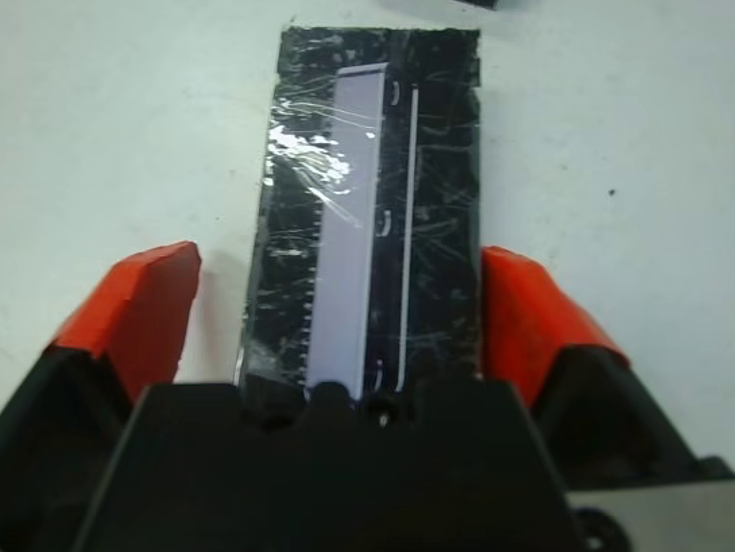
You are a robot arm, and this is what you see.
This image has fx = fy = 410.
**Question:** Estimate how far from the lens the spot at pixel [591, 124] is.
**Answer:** 13.9 centimeters.

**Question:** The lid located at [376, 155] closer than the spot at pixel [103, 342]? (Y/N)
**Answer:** N.

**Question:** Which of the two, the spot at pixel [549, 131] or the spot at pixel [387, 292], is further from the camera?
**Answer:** The spot at pixel [549, 131].

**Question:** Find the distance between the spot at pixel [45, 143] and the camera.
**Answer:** 13.2 centimeters.

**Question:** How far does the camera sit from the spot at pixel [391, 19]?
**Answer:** 14.7 centimeters.

